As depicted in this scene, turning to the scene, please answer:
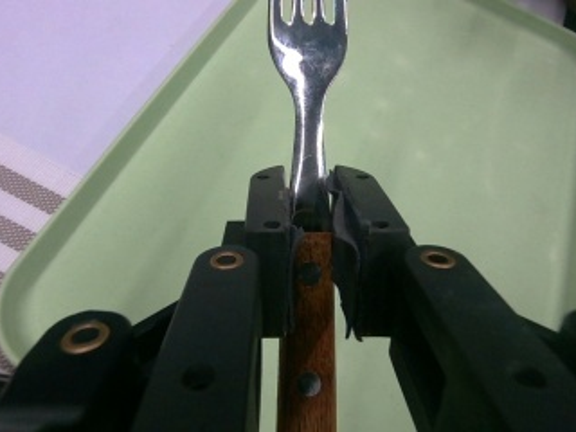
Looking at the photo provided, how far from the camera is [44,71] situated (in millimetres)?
230

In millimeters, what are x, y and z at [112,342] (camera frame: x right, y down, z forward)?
(-27, 19, 58)

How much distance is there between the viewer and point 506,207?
24.9cm

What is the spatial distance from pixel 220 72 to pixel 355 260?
20.3cm

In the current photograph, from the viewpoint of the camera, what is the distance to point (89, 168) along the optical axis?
21.0 centimetres

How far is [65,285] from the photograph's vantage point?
0.595 feet

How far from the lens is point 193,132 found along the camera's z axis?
228 mm

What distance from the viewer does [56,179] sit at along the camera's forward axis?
204 millimetres

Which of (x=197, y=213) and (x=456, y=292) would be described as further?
(x=197, y=213)

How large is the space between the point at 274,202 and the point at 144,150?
0.150 m

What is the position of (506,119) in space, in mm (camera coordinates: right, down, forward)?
(157, -69, 281)

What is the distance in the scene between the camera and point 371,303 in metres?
0.083

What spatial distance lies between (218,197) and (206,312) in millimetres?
157

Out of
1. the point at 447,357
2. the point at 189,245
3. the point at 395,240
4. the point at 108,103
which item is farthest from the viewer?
the point at 108,103

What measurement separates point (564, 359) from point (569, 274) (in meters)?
0.211

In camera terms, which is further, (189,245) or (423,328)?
(189,245)

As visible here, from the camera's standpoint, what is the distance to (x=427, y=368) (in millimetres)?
70

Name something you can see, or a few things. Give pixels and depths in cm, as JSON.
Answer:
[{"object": "fork", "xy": [308, 135], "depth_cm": 10.7}]
